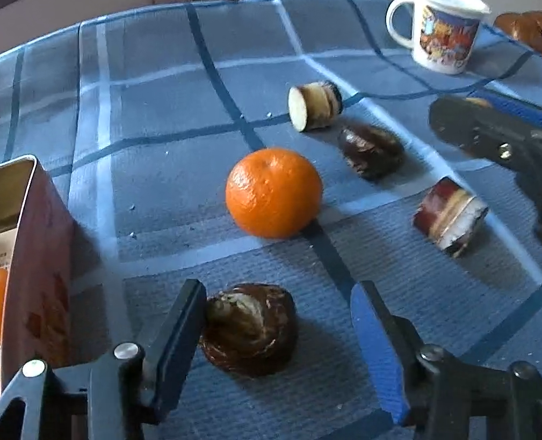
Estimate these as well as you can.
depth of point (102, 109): 0.24 m
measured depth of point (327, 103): 0.22 m
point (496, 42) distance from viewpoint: 0.33 m
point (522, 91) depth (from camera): 0.28 m
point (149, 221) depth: 0.17 m
